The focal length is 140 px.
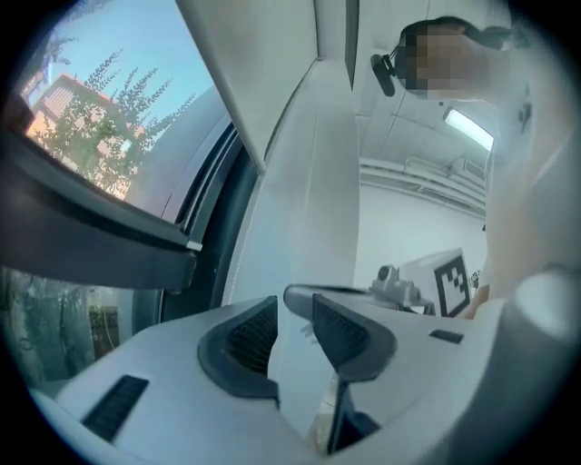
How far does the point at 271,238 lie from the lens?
259mm

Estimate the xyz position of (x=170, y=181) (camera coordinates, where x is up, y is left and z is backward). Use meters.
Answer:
(0.099, 0.240, -0.209)

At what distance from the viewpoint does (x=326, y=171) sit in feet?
0.92

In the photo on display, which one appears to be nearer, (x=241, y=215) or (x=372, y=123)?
(x=241, y=215)

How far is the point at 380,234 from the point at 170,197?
2006mm

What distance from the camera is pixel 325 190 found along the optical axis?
0.27 meters

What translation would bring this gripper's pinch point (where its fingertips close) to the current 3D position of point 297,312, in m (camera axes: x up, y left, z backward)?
(-0.023, 0.003, -0.007)

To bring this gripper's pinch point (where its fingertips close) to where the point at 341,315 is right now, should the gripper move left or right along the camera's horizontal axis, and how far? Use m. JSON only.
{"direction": "right", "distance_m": 0.022}

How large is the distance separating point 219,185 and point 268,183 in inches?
4.17

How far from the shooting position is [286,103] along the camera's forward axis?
1.187 ft

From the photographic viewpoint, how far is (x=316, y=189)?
0.888ft

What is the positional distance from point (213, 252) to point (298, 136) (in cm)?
34.9

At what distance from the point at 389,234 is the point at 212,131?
2.05 m

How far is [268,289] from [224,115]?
0.43m

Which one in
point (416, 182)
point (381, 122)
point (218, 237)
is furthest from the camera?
point (416, 182)

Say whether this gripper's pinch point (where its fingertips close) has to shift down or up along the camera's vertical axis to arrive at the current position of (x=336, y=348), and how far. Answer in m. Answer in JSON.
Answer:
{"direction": "down", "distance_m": 0.027}

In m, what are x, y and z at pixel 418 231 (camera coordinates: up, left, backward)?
(0.003, -1.850, -1.577)

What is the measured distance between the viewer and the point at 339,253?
0.738ft

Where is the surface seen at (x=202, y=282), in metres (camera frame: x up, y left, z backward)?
(-0.093, 0.160, -0.214)

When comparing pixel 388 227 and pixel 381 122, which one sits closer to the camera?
pixel 381 122

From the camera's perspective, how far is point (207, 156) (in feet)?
0.75

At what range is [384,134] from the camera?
130.5 cm

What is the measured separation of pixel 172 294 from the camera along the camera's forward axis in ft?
0.67

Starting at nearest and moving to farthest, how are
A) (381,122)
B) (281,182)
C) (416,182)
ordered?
(281,182), (381,122), (416,182)

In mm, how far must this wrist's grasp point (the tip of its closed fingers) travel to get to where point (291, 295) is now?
16

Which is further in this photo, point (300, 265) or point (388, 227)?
point (388, 227)

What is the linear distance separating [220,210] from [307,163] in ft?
0.71
